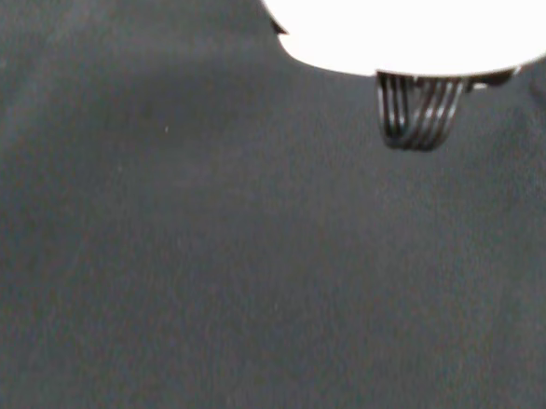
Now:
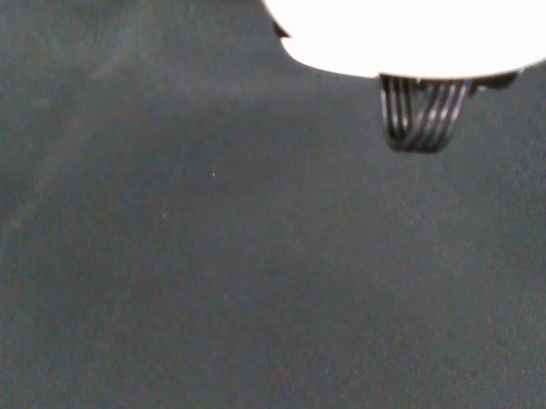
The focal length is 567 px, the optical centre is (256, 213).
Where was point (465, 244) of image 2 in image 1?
[408, 186]
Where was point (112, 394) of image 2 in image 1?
[71, 334]
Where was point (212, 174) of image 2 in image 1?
[167, 128]
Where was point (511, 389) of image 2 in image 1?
[451, 317]
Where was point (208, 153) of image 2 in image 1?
[162, 108]
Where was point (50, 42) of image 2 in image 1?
[9, 8]
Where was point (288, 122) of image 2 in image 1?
[240, 77]
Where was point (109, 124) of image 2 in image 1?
[66, 83]
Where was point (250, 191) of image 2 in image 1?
[203, 143]
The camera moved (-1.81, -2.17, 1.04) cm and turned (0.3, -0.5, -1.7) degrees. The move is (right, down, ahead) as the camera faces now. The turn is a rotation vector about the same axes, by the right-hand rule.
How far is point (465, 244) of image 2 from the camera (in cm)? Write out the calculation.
In image 1: (408, 186)
Lens distortion: small
With the camera's turn undone = (408, 186) rotated by (-0.3, 0.5, 1.7) degrees = (414, 194)
Parallax in x = 414 - 465 = -51 px
Pixels from centre = 414 - 256 = 158 px
Depth = (focal length · move right - pixels from centre · move ahead) / parallax = (567 · (-1.81) - 158 · 1.04) / (-51) = (-1026.27 - 164.32) / (-51) = -1190.59 / (-51) = 23.3 cm
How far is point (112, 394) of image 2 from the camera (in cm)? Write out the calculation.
In image 1: (71, 334)
Lens distortion: small
With the camera's turn undone = (71, 334) rotated by (-0.3, 0.5, 1.7) degrees = (73, 331)
Parallax in y = 331 - 394 = -63 px
Pixels from centre = 331 - 213 = 118 px
Depth = (focal length · move down - pixels from centre · move ahead) / parallax = (567 · (-2.17) - 118 · 1.04) / (-63) = (-1230.39 - 122.72) / (-63) = -1353.11 / (-63) = 21.5 cm
